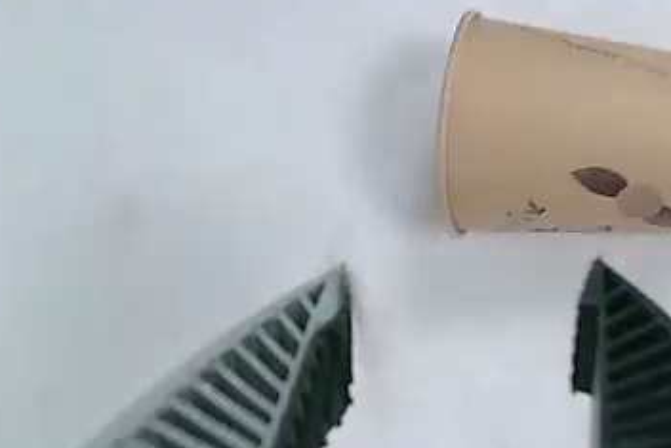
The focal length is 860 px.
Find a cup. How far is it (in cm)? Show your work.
Position in the image: (597, 130)
Edge pixels: (590, 231), (600, 39)
Apparent size = sqrt((600 - 590)^2 + (231 - 39)^2) = 192 px
True size: about 5.4 cm
Distance from the camera = focal length * true size / apparent size = 860 * 5.4 / 192 = 24.2 cm
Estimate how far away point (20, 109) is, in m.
0.350
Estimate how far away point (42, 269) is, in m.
0.331
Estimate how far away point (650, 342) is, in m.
0.116
